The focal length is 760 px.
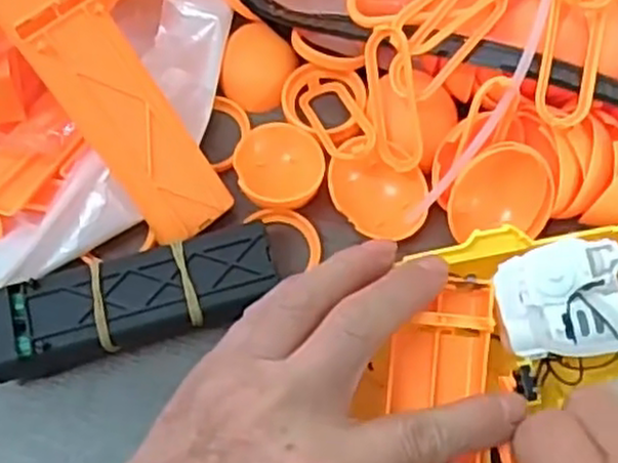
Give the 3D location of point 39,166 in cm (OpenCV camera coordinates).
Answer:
(-10.9, -2.6, 30.6)

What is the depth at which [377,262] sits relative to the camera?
0.256 metres

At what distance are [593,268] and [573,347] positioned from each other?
0.030m

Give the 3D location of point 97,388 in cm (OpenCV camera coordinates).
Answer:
(-8.0, 6.0, 28.6)

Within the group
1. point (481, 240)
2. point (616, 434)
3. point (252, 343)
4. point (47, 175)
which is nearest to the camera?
point (616, 434)

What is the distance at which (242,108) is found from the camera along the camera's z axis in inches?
12.80

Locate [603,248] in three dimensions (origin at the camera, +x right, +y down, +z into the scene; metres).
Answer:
(0.102, 0.006, 0.265)

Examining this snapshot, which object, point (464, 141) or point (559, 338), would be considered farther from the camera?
point (464, 141)

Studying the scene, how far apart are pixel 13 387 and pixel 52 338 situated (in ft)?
0.113

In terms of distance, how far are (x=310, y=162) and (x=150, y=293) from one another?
8.8 cm

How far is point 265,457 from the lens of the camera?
21.3 cm

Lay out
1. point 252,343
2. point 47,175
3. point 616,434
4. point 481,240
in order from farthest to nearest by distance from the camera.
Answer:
point 47,175, point 481,240, point 252,343, point 616,434

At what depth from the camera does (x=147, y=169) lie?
282 millimetres

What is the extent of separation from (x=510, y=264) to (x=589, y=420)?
63mm

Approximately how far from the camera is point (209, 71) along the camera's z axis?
0.324 meters

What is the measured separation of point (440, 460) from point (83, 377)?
0.140m

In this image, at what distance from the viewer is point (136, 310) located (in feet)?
0.901

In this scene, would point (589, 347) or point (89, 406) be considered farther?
point (89, 406)

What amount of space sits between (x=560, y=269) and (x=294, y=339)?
0.310ft

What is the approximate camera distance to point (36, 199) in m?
0.303

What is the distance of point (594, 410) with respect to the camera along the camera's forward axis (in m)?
0.224

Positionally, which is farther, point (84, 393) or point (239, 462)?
point (84, 393)

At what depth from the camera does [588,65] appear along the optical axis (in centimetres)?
27.6
